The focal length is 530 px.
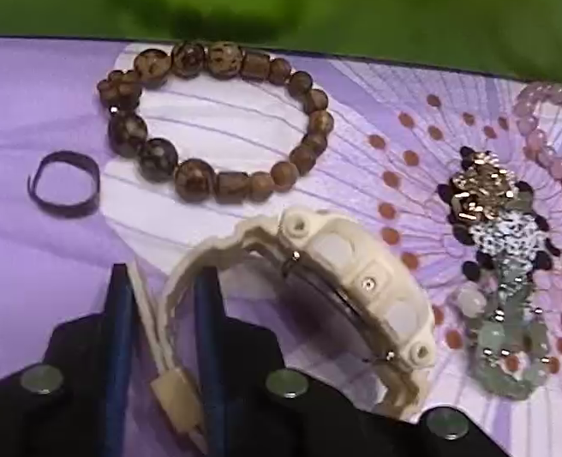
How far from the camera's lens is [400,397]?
118 mm

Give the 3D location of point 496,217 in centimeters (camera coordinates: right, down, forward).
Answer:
(7.6, -0.1, 17.3)

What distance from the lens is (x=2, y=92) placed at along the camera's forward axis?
0.140 meters

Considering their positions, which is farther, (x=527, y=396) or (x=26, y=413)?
(x=527, y=396)

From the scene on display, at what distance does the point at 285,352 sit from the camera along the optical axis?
13.5cm

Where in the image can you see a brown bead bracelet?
[218, 131]

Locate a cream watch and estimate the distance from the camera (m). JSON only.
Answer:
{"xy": [342, 290], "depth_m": 0.105}

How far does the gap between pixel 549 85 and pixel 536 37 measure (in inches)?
1.39

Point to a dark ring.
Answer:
[65,184]

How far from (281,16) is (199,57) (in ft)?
0.097

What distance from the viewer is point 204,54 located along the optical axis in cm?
15.9

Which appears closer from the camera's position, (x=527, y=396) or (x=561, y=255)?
(x=527, y=396)

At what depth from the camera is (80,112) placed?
14.5 cm

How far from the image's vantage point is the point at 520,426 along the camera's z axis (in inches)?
5.76

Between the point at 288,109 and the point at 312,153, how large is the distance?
2.0 cm

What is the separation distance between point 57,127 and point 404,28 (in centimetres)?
12.0

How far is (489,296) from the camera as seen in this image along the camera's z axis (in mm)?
156

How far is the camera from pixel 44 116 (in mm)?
141

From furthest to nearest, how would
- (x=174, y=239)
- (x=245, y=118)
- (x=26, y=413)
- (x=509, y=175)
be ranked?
(x=509, y=175), (x=245, y=118), (x=174, y=239), (x=26, y=413)

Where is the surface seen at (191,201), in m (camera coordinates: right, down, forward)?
(-0.025, -0.007, 0.144)
